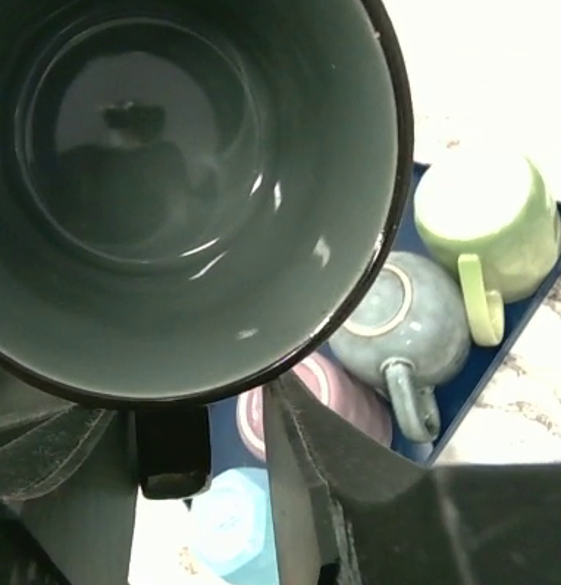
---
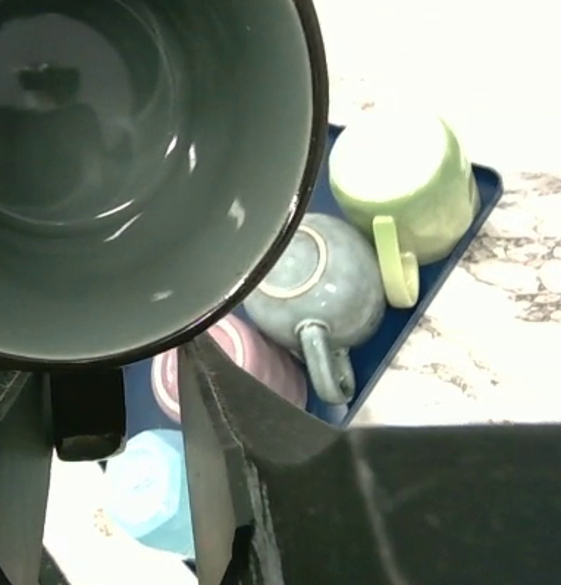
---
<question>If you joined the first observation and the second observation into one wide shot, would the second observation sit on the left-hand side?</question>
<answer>No</answer>
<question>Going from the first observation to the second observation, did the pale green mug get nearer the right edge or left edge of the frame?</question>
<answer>Left edge</answer>
